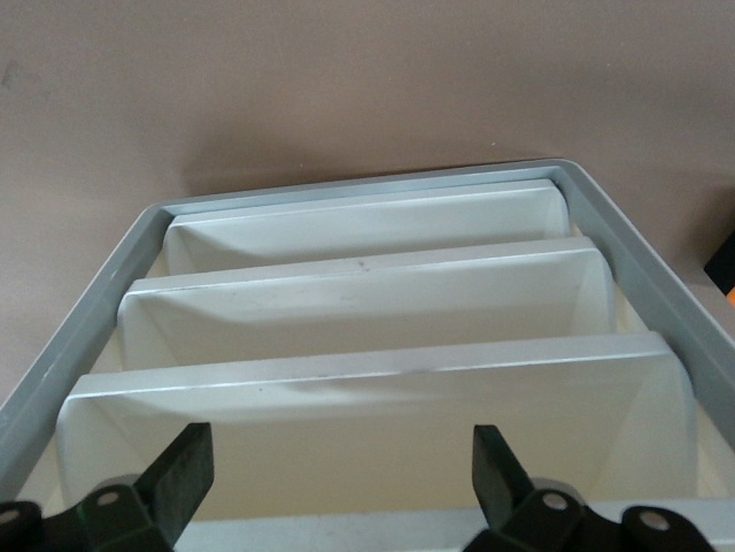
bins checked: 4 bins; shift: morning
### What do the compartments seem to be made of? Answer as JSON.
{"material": "plastic"}

### is the spot at pixel (x=345, y=531) more distant from the lens than the spot at (x=380, y=445)
Reply YES or NO.
NO

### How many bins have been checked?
4 bins have been checked.

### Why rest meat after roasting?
Resting helps the meat keep its juices when it is cut.

### In this picture, how far from the camera is the spot at (x=183, y=204)? Reply in plain English.
That's 11.7 inches.

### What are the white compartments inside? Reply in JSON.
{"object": "white compartments", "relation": "inside", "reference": "grey frame"}

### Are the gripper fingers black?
Yes, they are black.

